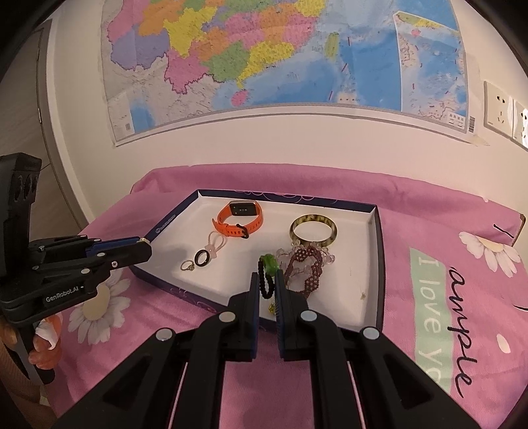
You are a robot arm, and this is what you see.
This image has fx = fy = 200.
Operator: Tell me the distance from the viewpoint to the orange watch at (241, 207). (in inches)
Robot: Estimated at 12 in.
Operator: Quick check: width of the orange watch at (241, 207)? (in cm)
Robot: Roughly 7 cm.
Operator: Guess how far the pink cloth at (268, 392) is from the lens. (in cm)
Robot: Estimated at 12 cm.
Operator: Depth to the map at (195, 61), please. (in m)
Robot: 0.28 m, roughly.
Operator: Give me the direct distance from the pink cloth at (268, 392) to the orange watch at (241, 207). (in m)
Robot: Around 0.24 m.
